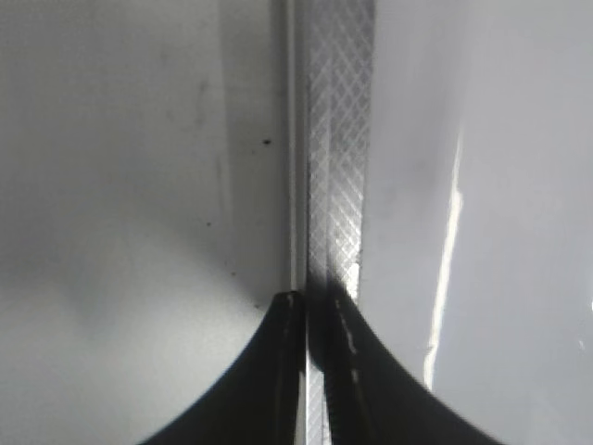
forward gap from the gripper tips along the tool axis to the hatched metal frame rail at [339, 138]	0.3 in
